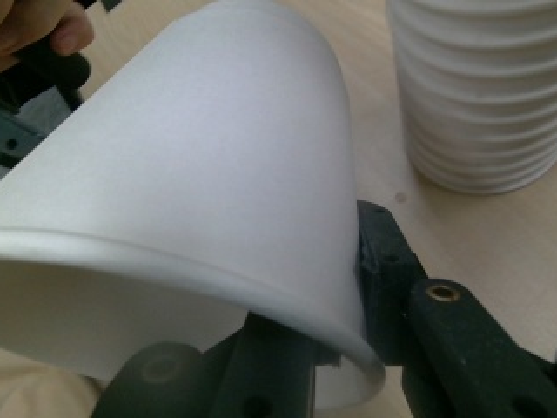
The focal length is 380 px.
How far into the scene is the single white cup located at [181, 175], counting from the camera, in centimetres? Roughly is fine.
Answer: About 7 cm.
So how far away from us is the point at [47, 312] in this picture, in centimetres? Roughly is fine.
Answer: About 12 cm.
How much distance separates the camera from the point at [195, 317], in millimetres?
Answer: About 166 mm.
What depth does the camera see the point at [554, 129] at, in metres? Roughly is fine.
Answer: About 0.15 m.
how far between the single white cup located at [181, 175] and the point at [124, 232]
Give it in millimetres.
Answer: About 15 mm.
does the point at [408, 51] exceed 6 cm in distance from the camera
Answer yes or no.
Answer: Yes.
